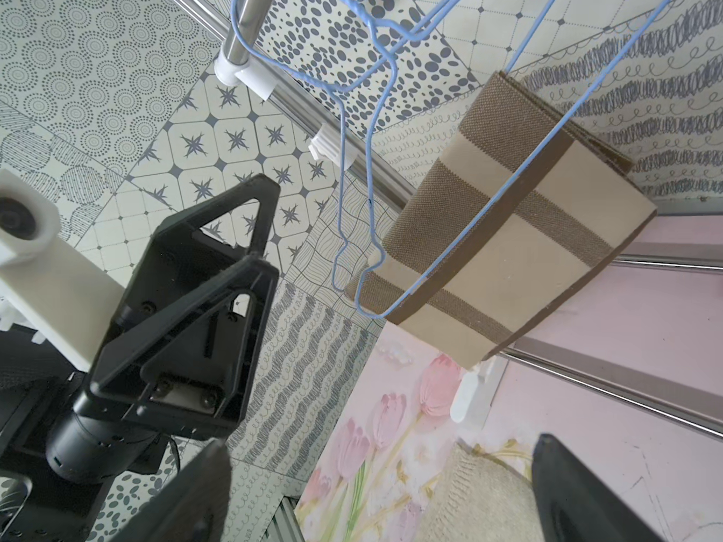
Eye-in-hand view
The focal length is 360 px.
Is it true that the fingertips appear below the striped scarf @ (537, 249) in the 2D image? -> yes
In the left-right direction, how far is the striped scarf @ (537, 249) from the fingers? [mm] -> right 174 millimeters
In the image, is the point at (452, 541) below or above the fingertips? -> below
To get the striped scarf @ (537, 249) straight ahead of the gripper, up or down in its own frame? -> down
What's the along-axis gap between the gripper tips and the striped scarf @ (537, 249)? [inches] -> roughly 11.8 inches
